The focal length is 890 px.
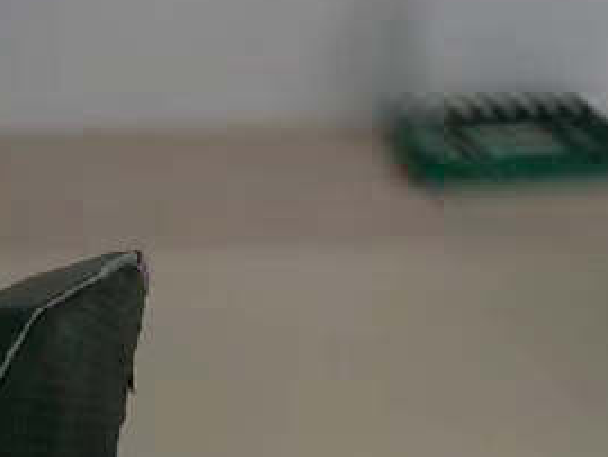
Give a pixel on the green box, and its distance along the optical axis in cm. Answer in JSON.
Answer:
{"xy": [514, 140], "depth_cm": 58.8}

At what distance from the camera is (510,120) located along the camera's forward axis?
617 mm

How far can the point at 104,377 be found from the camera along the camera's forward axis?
0.09 metres

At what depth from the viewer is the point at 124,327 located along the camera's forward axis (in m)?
0.10

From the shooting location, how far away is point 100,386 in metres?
0.09
